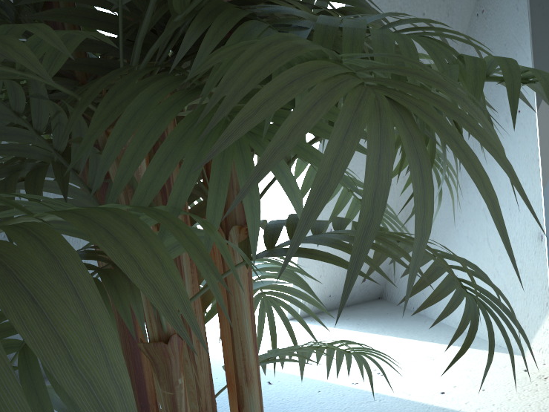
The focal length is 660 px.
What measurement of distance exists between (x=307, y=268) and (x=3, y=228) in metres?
2.25

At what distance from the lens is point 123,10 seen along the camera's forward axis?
51 cm

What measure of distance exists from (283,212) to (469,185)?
721 millimetres

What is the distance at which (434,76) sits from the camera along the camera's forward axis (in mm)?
252

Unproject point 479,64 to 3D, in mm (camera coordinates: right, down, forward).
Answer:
(124, -86, 392)

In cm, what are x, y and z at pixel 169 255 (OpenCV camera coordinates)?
(-4, 2, 27)

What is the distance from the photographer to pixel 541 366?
6.12 ft

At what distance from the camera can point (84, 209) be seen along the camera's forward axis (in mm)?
280

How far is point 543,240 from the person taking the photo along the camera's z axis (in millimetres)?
1810

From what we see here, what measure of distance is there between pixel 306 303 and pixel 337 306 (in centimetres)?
18

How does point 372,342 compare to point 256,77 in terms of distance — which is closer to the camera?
point 256,77

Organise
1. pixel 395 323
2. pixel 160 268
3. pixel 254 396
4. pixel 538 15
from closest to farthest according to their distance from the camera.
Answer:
pixel 160 268
pixel 254 396
pixel 538 15
pixel 395 323

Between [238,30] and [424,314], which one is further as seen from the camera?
[424,314]

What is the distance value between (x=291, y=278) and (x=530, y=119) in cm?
112

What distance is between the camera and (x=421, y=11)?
188cm

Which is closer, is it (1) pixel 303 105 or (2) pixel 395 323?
(1) pixel 303 105

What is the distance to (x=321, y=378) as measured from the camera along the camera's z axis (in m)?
2.00

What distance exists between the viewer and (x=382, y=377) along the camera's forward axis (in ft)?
6.39

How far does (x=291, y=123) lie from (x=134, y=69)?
0.86ft

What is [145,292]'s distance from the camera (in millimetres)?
227

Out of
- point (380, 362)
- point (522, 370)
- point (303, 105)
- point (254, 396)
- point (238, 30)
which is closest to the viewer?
point (303, 105)

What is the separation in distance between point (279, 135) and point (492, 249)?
1954 mm

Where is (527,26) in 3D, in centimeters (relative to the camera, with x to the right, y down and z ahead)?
(69, -49, 174)
